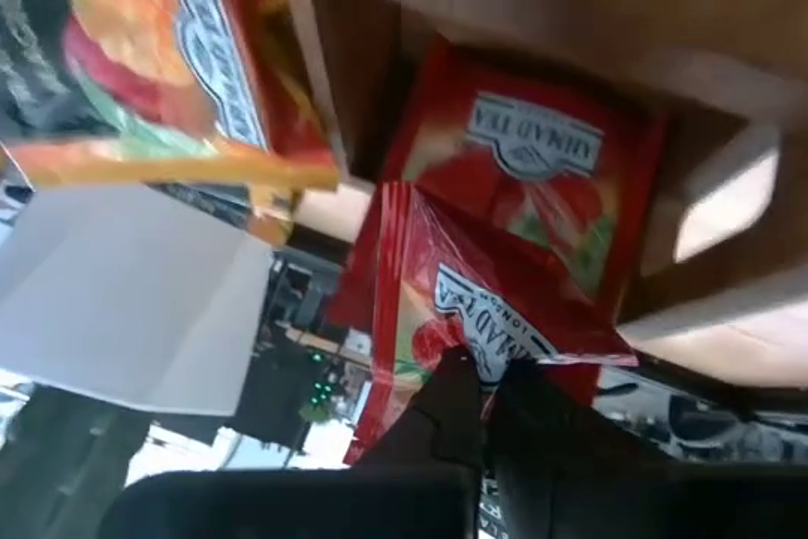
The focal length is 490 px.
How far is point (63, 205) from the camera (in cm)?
23.7
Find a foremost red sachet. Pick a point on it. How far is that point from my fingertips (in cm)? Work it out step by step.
Where the fingertips would meet: pixel (474, 359), depth ≈ 11.0 cm
Foremost red sachet: pixel (479, 291), depth ≈ 10.0 cm
Ahead = object depth - fingertip depth = 10.0 - 11.0 = -1.0 cm
Right of the fingertips ≈ 0.0 cm
Down from the fingertips ≈ -1.6 cm
Straight-line distance = √(ahead² + right² + down²) = √((-1.0)² + 0.0² + (-1.6)²) = 1.9 cm
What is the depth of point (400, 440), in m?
0.064
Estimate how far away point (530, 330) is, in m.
0.096
